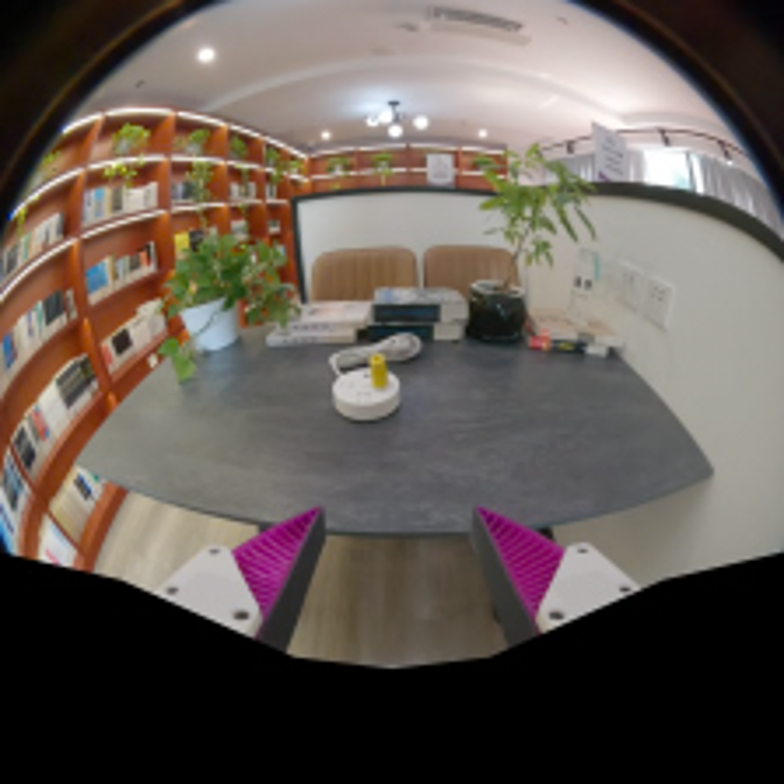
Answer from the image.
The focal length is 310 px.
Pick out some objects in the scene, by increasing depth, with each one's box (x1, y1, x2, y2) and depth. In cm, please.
- white round power strip: [332, 368, 399, 420], 44.1 cm
- yellow cylinder: [371, 354, 388, 388], 44.4 cm
- green potted plant: [161, 234, 298, 382], 56.7 cm
- black plant pot: [466, 280, 528, 343], 60.6 cm
- book: [371, 287, 469, 322], 63.2 cm
- white plant pot: [182, 301, 238, 354], 63.8 cm
- book: [528, 308, 623, 350], 64.6 cm
- book: [368, 322, 466, 343], 65.5 cm
- book: [266, 326, 357, 346], 67.5 cm
- book: [287, 301, 371, 332], 70.0 cm
- brown chair: [308, 248, 416, 301], 111.9 cm
- brown chair: [424, 245, 518, 298], 114.0 cm
- green potted plant: [371, 150, 392, 186], 384.1 cm

